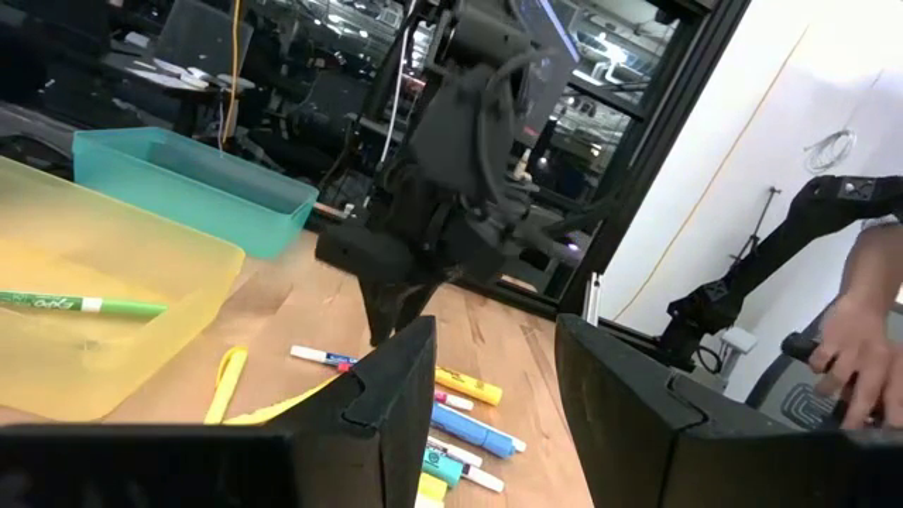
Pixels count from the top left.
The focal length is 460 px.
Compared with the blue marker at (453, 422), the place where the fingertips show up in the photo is higher.
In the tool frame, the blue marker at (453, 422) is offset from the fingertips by 0.013 m left, 0.218 m down and 0.231 m forward.
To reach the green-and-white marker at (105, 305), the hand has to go left.
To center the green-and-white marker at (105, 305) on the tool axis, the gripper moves 0.289 m left and 0.102 m down.
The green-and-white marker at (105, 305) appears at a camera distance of 0.359 m.
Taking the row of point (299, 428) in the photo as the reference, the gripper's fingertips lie above it.
